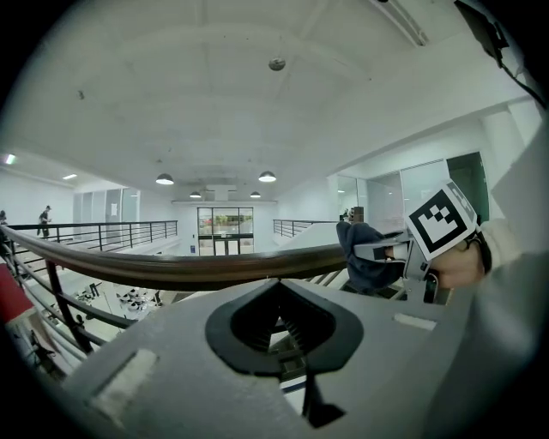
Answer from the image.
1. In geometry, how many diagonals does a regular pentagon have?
Five diagonals
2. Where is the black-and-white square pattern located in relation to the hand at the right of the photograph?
Next to the hand
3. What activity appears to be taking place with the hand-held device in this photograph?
Moving a gripper near a railing
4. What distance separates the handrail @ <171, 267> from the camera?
0.22 m.
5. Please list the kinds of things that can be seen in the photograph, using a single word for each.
Railing, lamps, ceiling, doors, marker, gripper, hand, person
